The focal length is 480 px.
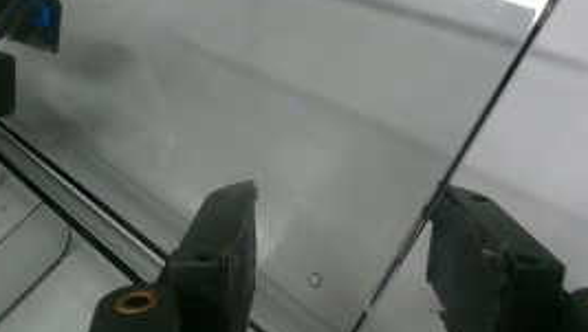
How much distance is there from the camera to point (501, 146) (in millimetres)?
167

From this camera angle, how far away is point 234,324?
73 millimetres

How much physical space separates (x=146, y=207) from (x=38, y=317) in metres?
0.054

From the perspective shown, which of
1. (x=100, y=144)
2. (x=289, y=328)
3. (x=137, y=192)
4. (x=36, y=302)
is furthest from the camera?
(x=100, y=144)

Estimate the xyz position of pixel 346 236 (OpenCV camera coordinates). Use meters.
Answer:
(0.018, 0.024, 0.159)

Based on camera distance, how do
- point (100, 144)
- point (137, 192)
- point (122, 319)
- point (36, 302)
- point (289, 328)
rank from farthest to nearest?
1. point (100, 144)
2. point (137, 192)
3. point (36, 302)
4. point (289, 328)
5. point (122, 319)

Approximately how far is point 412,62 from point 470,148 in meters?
0.049

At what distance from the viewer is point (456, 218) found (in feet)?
0.285

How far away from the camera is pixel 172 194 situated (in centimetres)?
18.6

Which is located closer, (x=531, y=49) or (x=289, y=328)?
(x=289, y=328)

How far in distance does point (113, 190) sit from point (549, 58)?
17.9cm

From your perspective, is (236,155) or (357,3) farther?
(357,3)

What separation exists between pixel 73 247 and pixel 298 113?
10.1cm

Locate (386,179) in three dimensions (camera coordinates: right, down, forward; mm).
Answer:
(33, 5, 170)

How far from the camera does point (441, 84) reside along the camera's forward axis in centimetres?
18.9

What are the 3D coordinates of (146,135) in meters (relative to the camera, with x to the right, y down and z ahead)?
(-0.064, -0.013, 0.208)

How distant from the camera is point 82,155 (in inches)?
8.34

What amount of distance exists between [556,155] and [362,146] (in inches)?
2.58

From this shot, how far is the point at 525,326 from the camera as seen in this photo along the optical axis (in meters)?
0.068

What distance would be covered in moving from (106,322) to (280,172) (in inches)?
4.77

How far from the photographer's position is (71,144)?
0.713 ft

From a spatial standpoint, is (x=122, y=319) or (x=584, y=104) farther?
(x=584, y=104)

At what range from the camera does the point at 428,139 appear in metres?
0.176
